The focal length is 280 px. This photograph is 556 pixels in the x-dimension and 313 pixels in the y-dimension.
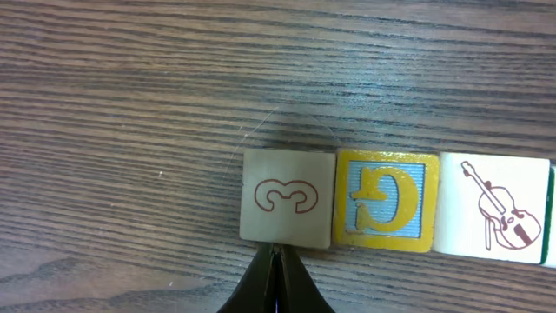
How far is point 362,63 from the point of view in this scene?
0.11 m

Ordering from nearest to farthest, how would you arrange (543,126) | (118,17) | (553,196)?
(553,196) < (543,126) < (118,17)

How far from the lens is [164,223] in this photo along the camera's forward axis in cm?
12.8

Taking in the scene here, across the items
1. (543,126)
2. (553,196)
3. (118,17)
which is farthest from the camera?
(118,17)

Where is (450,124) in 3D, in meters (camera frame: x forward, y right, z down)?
(0.110, 0.069, -0.012)

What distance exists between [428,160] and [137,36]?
0.13 metres

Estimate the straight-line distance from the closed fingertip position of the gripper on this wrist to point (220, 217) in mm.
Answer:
39

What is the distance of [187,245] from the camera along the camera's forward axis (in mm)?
127

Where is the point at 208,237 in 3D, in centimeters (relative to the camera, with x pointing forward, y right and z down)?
(12.5, -3.0, 3.7)

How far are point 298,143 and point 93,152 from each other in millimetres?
97

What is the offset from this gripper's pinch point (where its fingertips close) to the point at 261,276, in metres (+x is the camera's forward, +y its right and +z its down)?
(-0.026, -0.003, -0.005)

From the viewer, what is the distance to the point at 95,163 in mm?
132

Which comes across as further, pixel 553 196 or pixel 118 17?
pixel 118 17

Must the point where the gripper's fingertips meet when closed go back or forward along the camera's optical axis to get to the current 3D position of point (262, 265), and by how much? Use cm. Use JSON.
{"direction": "back", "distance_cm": 2.0}

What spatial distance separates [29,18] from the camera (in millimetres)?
136

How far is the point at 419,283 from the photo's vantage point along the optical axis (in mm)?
113

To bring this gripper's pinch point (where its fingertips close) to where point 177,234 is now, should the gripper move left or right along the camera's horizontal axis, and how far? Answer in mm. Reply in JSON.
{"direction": "left", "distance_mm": 44}

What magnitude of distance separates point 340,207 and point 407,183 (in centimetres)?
2.1

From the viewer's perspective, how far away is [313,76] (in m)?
0.12

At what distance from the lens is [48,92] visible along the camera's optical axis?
0.14 m

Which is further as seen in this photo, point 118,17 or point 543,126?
point 118,17

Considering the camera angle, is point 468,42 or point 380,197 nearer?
point 380,197

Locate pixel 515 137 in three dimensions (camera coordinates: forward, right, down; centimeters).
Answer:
(10.7, 9.2, -0.7)

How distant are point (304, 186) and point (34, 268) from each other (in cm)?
14.6

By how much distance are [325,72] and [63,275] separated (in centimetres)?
15.6

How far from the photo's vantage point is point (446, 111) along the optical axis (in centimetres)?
11.0

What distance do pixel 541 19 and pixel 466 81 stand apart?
0.109ft
